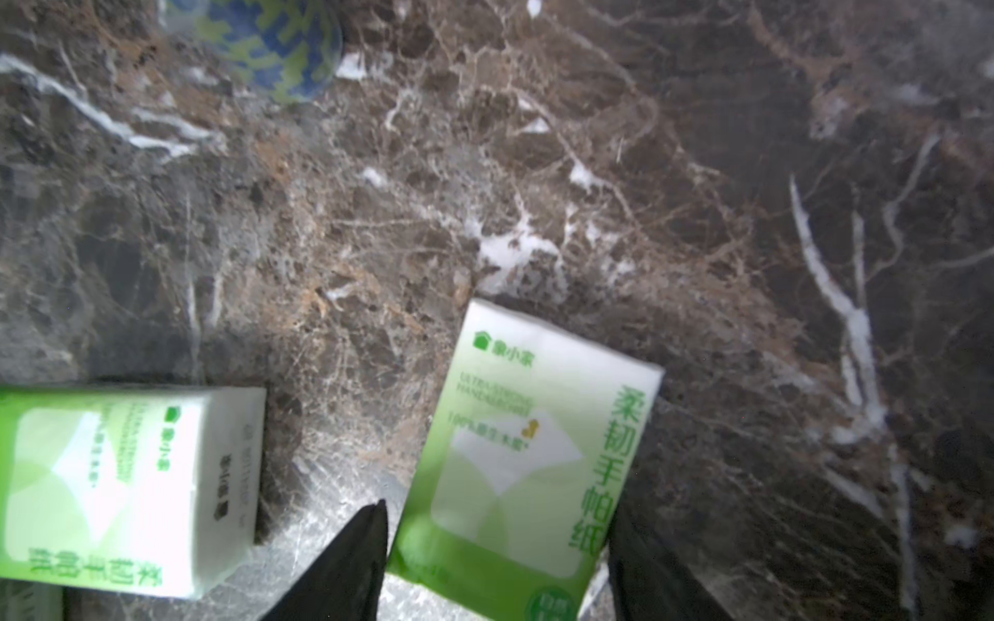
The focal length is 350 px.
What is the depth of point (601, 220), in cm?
11.9
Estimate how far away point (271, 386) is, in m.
0.123
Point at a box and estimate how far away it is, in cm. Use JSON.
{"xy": [129, 471], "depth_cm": 9.5}
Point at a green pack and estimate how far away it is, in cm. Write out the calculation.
Pixel: (543, 408)
Edge pixels: (427, 438), (615, 504)
Size in pixels = sqrt((615 - 427)^2 + (504 - 438)^2) = 199 px
True size ≈ 4.5 cm
Depth = focal length * true size / size in pixels = 350 * 4.5 / 199 = 7.9 cm
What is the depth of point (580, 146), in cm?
12.1
